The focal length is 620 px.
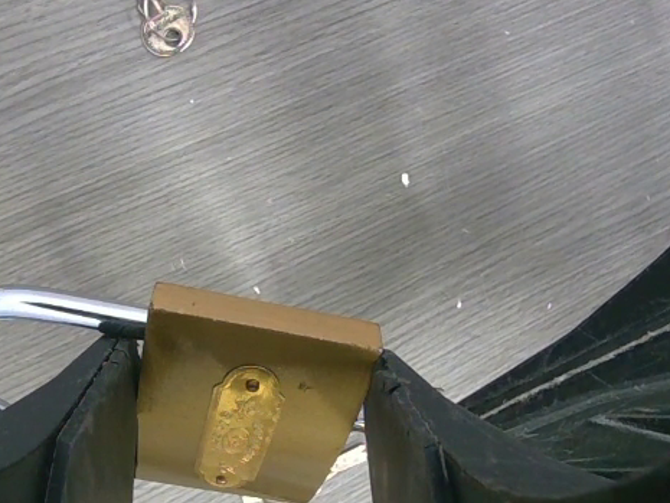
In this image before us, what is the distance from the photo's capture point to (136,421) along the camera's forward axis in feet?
0.415

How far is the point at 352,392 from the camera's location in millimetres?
138

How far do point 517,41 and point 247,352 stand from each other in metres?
0.224

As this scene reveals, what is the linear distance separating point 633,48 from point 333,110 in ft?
0.520

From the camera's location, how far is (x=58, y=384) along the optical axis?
0.105m

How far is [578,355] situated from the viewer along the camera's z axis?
0.153 meters

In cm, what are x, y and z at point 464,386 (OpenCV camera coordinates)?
(5.9, 6.3, 29.3)

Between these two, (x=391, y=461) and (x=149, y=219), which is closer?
(x=391, y=461)

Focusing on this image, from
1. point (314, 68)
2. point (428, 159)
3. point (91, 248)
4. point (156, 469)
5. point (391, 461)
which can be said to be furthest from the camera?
point (428, 159)

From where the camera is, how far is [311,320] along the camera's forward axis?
13.3cm

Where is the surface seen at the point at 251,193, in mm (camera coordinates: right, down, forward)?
(-34, -23, 251)

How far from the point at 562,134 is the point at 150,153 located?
190mm

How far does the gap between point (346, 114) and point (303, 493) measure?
0.527 ft

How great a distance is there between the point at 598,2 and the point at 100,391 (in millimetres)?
297

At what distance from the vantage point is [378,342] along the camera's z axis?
0.134 metres

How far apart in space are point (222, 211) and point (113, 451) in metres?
0.151

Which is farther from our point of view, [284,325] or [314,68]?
[314,68]

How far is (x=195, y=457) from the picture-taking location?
14.6cm

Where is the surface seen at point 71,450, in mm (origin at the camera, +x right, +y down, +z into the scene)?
(-37, 28, 82)

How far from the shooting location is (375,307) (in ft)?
0.898

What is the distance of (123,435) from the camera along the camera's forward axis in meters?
0.113

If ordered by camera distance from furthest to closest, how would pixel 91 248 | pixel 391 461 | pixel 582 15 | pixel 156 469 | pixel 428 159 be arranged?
pixel 582 15
pixel 428 159
pixel 91 248
pixel 156 469
pixel 391 461

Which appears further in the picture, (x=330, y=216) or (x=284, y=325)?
(x=330, y=216)
